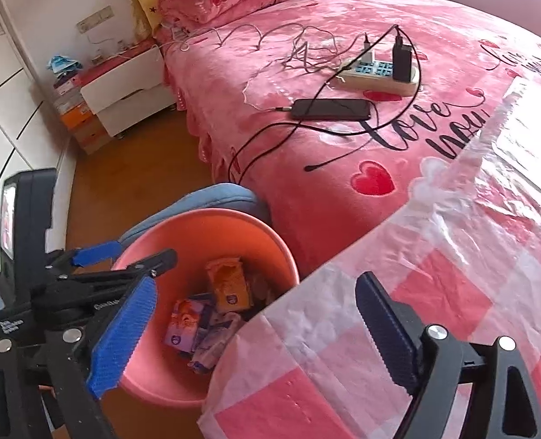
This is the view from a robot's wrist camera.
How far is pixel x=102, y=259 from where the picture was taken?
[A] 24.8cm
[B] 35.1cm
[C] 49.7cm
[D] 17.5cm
A
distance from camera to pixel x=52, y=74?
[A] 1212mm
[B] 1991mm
A
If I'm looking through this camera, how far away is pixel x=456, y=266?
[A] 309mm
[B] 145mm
B
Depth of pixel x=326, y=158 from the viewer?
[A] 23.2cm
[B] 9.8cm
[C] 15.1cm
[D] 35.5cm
D
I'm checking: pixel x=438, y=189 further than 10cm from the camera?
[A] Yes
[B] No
A
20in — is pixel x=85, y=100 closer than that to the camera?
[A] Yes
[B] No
B
